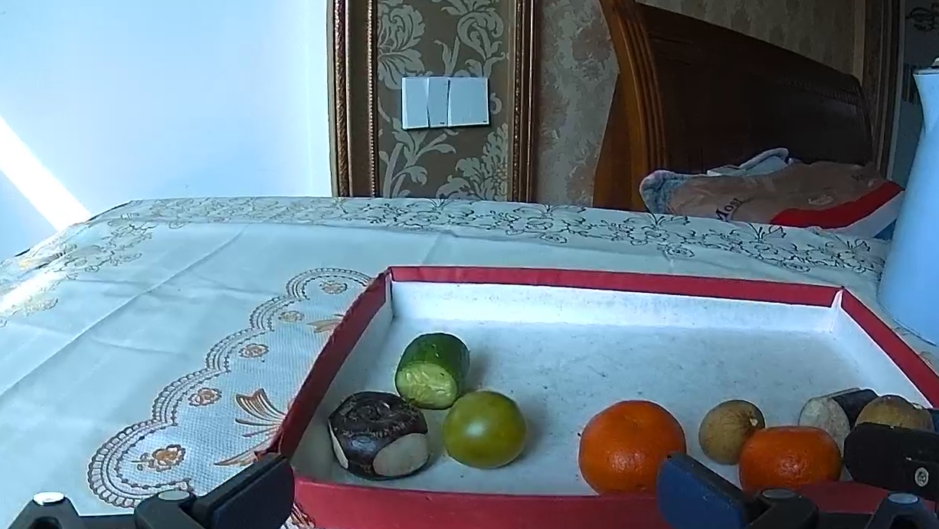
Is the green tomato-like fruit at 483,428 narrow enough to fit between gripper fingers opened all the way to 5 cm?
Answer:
Yes
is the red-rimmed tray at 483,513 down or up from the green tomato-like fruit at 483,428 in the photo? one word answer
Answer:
Down
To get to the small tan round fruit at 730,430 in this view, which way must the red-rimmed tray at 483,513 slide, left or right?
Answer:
Right
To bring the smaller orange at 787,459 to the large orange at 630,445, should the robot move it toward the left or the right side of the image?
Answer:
Left
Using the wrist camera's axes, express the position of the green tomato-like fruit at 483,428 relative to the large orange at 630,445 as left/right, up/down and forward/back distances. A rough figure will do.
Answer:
Left: 6 cm / up: 0 cm / forward: 2 cm
